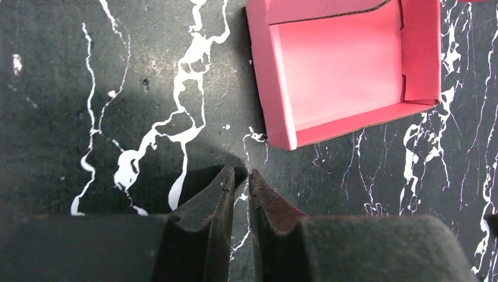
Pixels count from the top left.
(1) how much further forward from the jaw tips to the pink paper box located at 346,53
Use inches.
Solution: ~2.9 in
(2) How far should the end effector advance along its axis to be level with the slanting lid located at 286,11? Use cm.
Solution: ~3.2 cm
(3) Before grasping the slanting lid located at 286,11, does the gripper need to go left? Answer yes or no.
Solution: No
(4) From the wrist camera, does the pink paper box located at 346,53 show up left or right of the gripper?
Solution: Right
